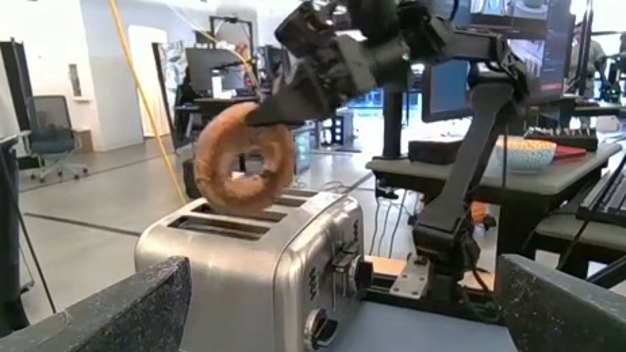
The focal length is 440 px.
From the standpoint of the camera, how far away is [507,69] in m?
0.685

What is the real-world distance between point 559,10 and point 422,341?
1.150 meters

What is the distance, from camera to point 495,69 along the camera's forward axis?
695 millimetres

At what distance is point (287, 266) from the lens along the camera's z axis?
0.507m

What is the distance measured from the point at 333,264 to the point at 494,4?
0.820m

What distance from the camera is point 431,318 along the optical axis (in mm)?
724

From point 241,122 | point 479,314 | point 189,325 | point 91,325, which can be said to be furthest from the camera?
point 479,314

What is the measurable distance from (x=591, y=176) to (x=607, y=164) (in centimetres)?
11.0

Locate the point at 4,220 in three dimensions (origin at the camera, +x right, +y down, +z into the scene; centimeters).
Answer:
(-159.9, 22.7, 222.0)

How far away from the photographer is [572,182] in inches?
40.40

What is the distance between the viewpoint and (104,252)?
11.791 ft

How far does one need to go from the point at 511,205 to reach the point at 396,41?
2.165 feet

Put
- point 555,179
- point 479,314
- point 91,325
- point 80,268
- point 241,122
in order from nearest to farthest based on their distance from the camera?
1. point 91,325
2. point 241,122
3. point 479,314
4. point 555,179
5. point 80,268

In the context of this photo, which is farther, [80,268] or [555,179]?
[80,268]

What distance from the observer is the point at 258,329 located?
0.516 metres

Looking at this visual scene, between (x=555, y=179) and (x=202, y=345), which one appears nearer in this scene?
(x=202, y=345)

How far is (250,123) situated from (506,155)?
2.384 feet

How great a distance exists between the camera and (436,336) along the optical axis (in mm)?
675

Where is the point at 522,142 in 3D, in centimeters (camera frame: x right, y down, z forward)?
(49.2, -7.7, 103.8)

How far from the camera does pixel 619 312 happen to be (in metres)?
0.074

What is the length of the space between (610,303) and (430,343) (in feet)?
2.098

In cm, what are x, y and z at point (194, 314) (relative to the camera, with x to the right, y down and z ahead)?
(-15.3, 17.9, 55.0)

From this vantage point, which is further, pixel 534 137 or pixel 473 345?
pixel 534 137
